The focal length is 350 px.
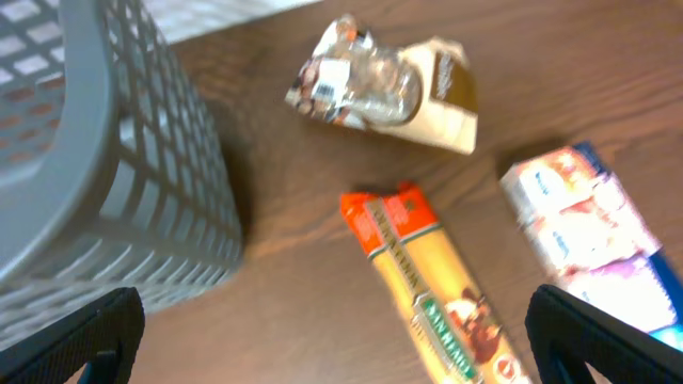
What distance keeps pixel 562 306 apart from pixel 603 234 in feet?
0.886

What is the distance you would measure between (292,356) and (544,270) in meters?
0.261

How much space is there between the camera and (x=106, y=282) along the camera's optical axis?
0.186 meters

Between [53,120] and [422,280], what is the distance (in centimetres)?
42.6

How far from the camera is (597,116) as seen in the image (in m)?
0.385

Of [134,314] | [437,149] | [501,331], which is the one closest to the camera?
[134,314]

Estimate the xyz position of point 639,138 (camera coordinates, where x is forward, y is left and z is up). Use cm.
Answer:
(36.9, -32.5, 5.7)

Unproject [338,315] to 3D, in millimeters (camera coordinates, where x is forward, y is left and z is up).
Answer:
(348, 0, -125)

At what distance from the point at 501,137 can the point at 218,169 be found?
0.311 meters

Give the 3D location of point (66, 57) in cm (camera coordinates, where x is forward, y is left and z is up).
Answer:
(12.9, 10.2, 5.0)

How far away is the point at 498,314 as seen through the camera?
0.329 meters

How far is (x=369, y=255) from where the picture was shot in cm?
32.7

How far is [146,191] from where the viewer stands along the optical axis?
17.8 centimetres

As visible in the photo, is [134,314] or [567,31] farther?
[567,31]

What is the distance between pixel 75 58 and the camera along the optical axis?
0.129 meters

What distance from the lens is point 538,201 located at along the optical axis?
312mm

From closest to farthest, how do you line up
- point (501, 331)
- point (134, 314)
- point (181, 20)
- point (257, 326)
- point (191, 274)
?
point (134, 314) → point (191, 274) → point (501, 331) → point (257, 326) → point (181, 20)

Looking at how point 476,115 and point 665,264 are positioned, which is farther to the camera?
point 476,115

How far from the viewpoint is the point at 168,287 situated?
250 mm

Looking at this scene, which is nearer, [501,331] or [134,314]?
[134,314]

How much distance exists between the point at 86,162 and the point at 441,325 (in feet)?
0.910

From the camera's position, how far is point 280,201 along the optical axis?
0.401m

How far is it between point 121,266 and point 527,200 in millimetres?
325
